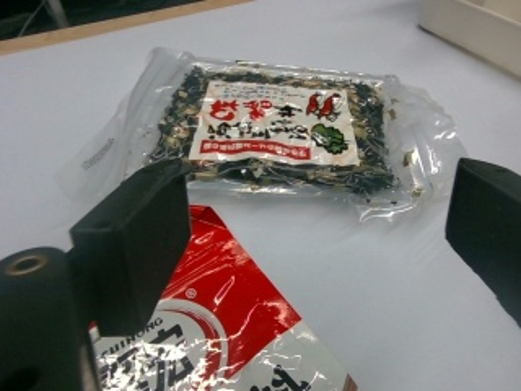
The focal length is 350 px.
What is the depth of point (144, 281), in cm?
7.8
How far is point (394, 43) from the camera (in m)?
0.417
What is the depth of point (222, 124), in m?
0.266
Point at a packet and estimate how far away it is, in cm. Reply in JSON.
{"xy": [277, 129], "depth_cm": 26.6}
